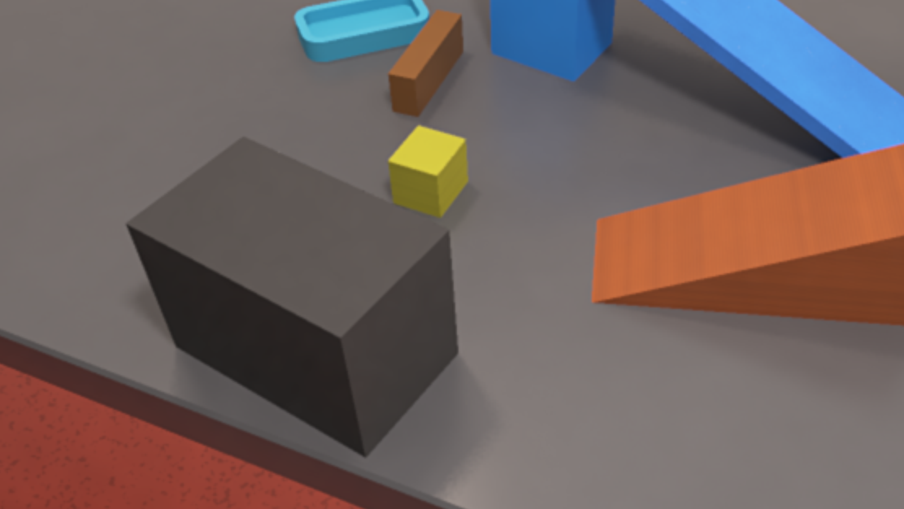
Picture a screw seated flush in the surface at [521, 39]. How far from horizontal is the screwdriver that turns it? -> 0°
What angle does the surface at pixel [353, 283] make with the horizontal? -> 0°
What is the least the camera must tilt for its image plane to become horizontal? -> 45°
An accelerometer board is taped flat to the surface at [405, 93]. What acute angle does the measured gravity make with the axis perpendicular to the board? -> 90°
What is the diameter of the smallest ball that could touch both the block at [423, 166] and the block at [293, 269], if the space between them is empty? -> 60 mm
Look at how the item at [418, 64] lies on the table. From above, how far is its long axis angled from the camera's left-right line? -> 68°
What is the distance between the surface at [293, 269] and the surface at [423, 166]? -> 125 mm
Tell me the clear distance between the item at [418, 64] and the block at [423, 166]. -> 43 mm
